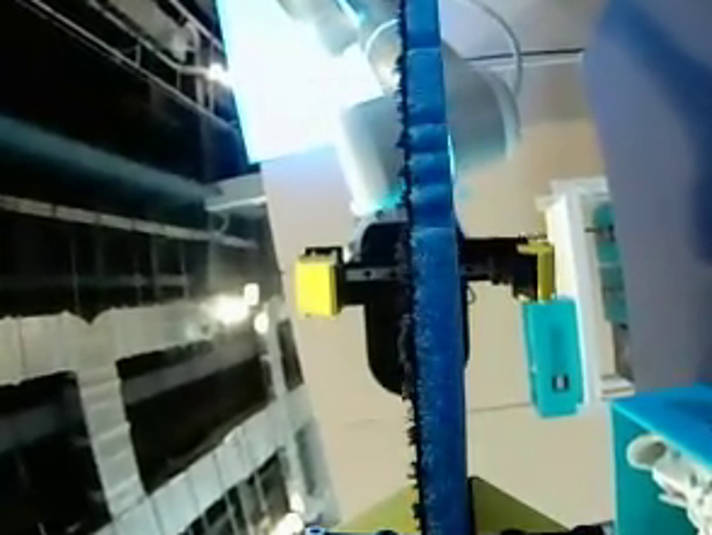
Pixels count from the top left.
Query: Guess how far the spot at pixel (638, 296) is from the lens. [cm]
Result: 82
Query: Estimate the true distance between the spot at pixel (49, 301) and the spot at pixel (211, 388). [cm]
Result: 268
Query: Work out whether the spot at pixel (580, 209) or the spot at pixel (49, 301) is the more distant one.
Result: spot at pixel (49, 301)
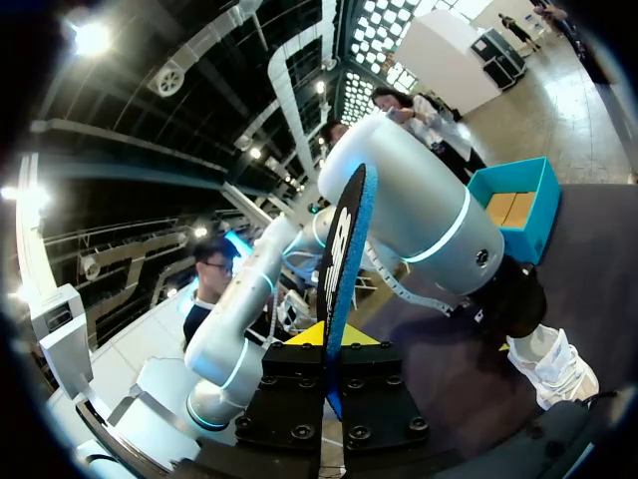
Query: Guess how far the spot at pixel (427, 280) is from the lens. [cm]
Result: 79
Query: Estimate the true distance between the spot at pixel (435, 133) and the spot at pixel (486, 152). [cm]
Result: 224
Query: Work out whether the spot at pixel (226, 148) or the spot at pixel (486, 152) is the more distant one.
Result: spot at pixel (226, 148)
